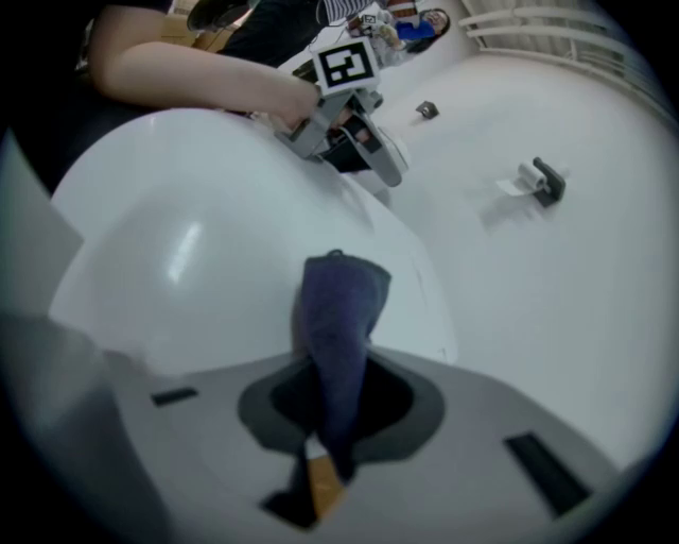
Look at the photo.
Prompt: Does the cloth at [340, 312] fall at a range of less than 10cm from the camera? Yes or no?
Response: yes

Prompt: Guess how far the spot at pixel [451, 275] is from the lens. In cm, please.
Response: 56.1cm

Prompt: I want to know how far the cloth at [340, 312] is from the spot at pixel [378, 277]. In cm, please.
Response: 2.7cm

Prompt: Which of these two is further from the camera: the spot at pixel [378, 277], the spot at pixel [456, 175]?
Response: the spot at pixel [456, 175]

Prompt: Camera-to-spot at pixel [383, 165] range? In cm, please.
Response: 18.3cm

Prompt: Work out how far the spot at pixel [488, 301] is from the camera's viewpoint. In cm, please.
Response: 43.0cm

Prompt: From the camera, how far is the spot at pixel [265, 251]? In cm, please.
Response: 11.1cm

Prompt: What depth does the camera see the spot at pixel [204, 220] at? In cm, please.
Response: 8.5cm

